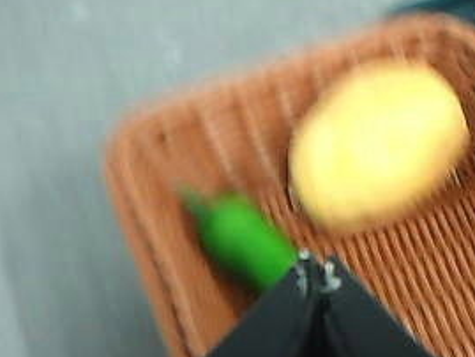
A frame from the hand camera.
### Judging by the image, how wide do you think the potato is in centimetres?
8.9 centimeters

### how far is it the potato near x=384, y=136 to the green vegetable near x=239, y=239
[centimetres]
7.8 centimeters

